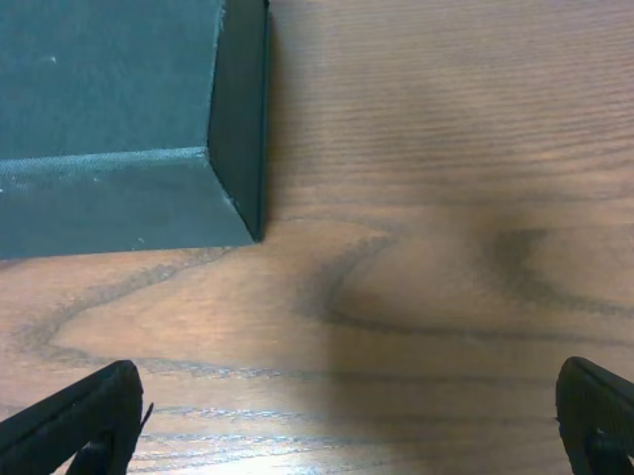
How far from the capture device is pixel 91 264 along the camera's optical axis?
0.773 feet

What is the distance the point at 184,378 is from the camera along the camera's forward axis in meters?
0.207

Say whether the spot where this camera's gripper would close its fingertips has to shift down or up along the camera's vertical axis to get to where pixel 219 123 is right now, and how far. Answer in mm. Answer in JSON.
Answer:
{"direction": "up", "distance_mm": 79}

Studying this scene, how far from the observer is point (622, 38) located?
0.844ft

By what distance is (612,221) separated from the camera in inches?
8.40

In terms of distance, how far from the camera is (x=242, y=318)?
215 mm

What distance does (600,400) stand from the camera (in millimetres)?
75

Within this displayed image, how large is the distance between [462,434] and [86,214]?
190 mm

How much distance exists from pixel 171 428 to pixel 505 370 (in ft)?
0.511

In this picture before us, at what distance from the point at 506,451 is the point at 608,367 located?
62 millimetres

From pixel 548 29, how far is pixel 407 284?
0.645ft

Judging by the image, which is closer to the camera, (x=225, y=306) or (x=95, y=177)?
(x=95, y=177)

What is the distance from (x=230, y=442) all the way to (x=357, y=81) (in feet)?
0.696

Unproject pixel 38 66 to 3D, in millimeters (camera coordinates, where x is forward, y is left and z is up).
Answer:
(173, 109, 67)

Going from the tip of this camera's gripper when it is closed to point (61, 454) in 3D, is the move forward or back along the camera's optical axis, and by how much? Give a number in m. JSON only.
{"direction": "back", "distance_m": 0.019}

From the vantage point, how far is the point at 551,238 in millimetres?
214

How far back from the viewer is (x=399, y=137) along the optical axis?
0.806 ft

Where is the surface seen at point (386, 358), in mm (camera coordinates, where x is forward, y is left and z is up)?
(201, -33, -57)

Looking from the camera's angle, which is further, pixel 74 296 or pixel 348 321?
pixel 74 296

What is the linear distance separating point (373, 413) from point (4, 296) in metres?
0.200

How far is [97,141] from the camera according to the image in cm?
15.6

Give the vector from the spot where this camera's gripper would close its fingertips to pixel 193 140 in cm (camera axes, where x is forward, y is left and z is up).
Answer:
(5.8, 4.9, 6.9)

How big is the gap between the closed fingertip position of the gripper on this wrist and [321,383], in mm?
110

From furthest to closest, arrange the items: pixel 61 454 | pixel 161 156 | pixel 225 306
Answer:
pixel 225 306
pixel 161 156
pixel 61 454

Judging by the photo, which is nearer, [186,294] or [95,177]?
[95,177]

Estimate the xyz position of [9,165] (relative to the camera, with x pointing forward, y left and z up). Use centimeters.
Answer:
(15.7, 10.9, 2.6)

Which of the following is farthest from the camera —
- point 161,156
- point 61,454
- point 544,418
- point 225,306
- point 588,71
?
point 588,71
